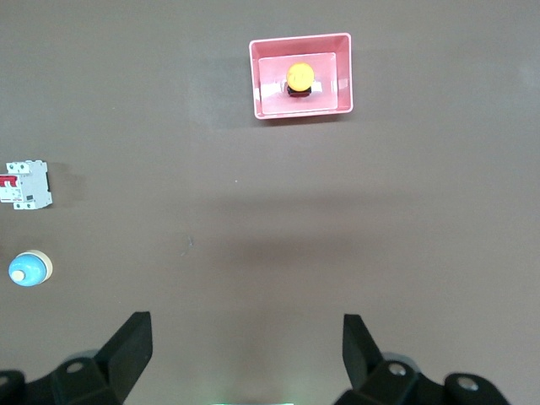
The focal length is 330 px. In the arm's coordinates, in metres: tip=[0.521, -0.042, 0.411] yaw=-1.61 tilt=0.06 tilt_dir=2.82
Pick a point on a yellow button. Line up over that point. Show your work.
Yellow button: pixel (300, 76)
Spot straight below the gripper: (267, 196)
Gap right in the image: about 0.052 m
Gap up in the image: about 0.182 m
Image right, in the arm's axes = (cos(yaw), sin(yaw)) = (cos(-1.61), sin(-1.61)) = (-0.039, -0.999)
Image up, in the arm's axes = (-sin(yaw), cos(yaw)) = (0.999, -0.039)
Move = gap right * image right + gap up * image up = 0.052 * (-0.039, -0.999) + 0.182 * (0.999, -0.039) = (0.180, -0.059) m
Target = tip + move = (0.521, -0.042) + (0.180, -0.059) = (0.701, -0.101) m
Distance to move = sqrt(0.180^2 + (-0.059)^2) = 0.189 m
Lined up before the move (within 0.02 m)? 0.189 >= 0.02, so no
